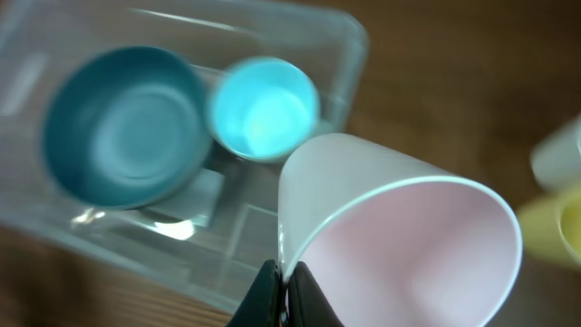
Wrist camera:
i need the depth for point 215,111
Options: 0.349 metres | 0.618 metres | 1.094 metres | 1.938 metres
0.349 metres
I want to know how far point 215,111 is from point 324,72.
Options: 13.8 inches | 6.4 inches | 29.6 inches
6.4 inches
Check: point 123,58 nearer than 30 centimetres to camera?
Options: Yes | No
No
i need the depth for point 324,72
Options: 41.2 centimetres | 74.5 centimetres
41.2 centimetres
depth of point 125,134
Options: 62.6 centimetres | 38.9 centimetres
38.9 centimetres
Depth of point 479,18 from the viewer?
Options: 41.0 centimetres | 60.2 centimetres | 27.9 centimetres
41.0 centimetres
